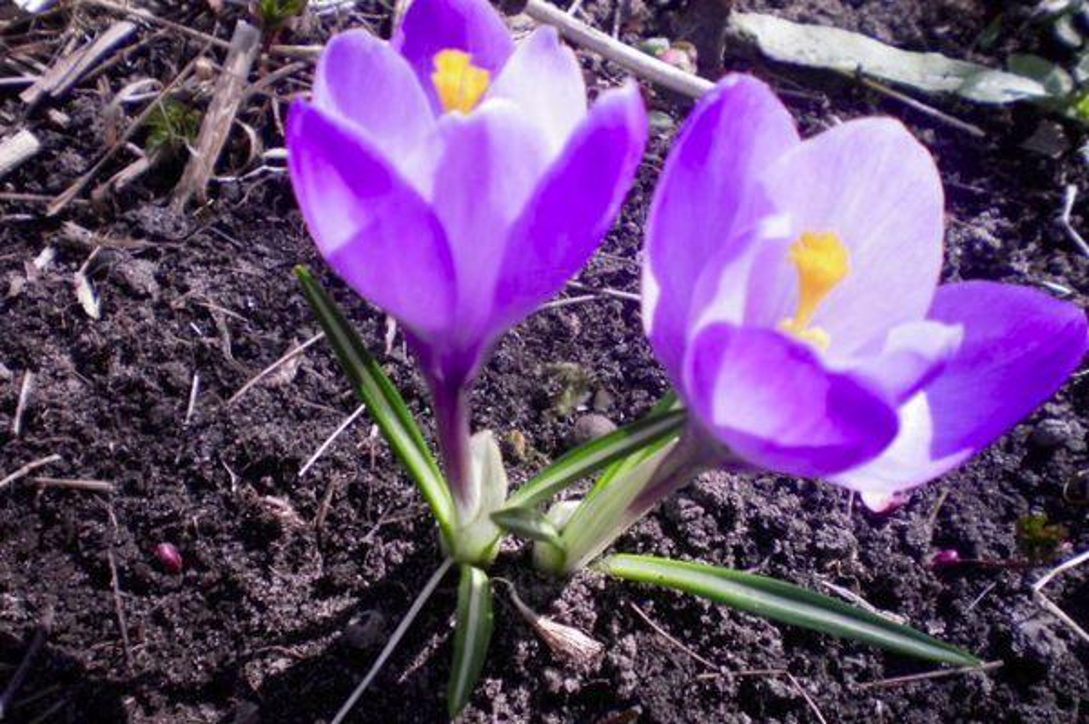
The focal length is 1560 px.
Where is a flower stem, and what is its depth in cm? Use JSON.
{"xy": [632, 499], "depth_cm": 24.7}
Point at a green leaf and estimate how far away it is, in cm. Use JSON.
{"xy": [784, 605], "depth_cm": 24.8}
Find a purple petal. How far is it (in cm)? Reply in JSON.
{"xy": [708, 202], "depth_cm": 20.8}
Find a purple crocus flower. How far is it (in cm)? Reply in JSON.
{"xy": [833, 303], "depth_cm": 22.1}
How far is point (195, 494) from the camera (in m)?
0.29
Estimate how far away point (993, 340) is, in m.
0.22
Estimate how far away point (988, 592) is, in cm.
30.6
